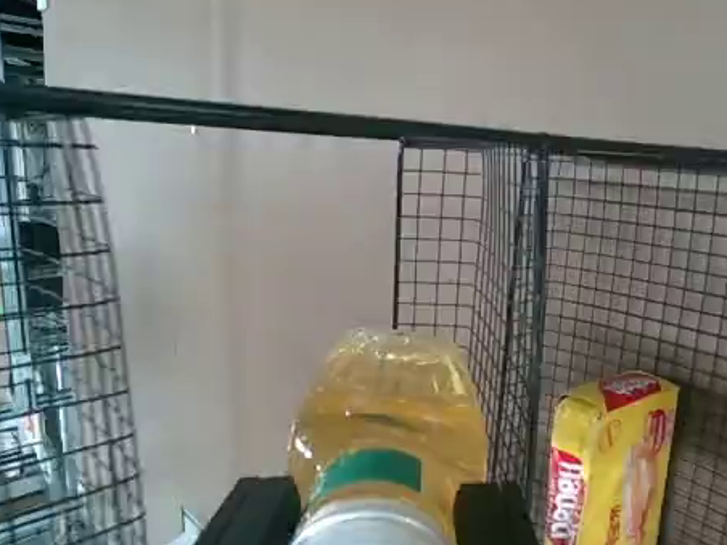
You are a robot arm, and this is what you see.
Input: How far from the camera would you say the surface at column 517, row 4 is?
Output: The camera is 47.4 cm from the surface at column 517, row 4.
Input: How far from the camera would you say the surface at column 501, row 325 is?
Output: The camera is 50.7 cm from the surface at column 501, row 325.
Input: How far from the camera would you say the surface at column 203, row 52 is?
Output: The camera is 85.6 cm from the surface at column 203, row 52.
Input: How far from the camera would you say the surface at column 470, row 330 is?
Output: The camera is 53.4 cm from the surface at column 470, row 330.
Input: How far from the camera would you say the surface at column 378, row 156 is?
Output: The camera is 60.8 cm from the surface at column 378, row 156.
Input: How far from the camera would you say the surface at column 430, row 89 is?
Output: The camera is 55.0 cm from the surface at column 430, row 89.
